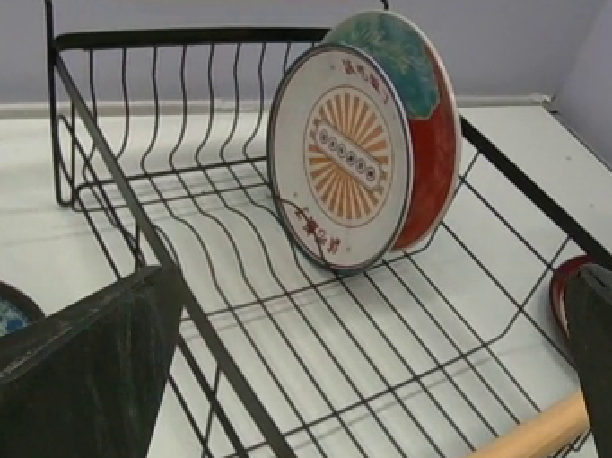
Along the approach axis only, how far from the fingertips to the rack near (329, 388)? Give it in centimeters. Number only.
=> 14.6
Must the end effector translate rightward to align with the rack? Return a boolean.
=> false
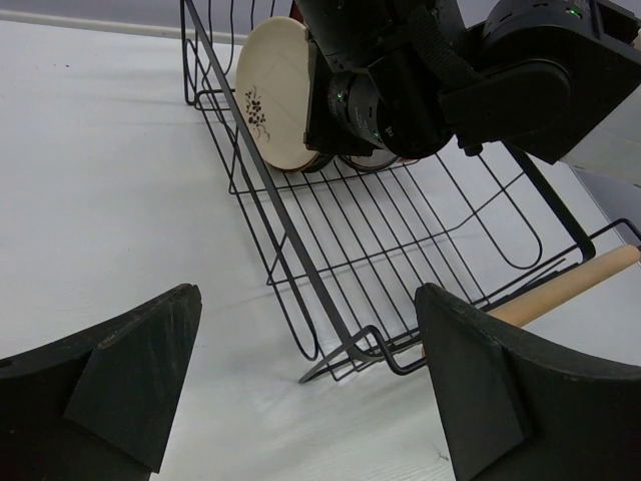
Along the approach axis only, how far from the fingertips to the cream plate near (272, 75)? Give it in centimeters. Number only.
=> 33.8
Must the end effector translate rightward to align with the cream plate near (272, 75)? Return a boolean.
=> false
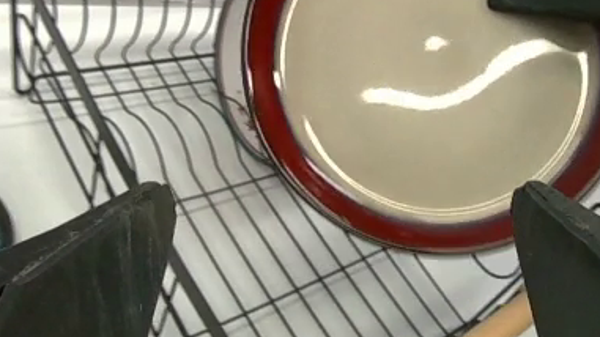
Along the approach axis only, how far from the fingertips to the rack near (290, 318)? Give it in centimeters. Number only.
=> 11.6
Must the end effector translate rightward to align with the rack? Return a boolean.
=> false
